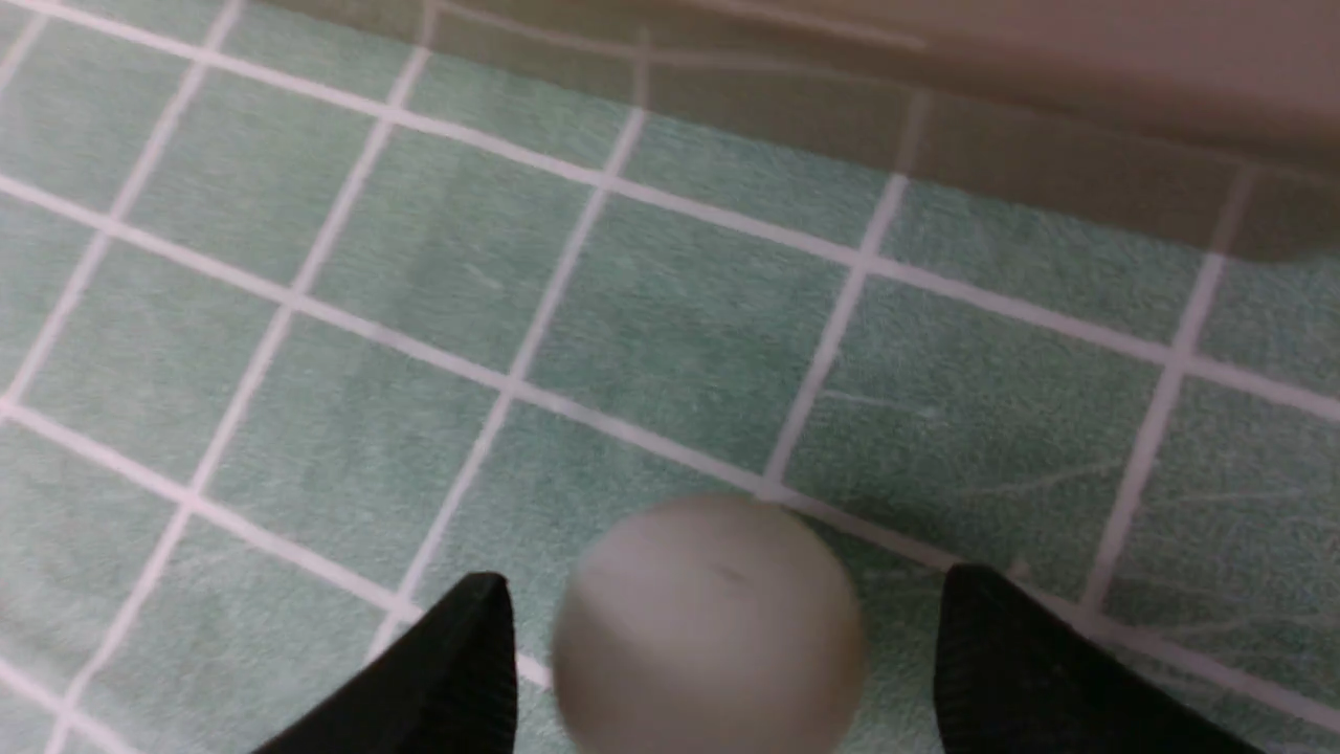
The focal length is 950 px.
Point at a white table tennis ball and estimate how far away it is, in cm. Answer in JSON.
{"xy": [705, 663], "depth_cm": 10.5}
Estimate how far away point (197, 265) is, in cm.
19.1
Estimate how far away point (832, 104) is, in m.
0.155
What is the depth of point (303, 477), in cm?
17.1
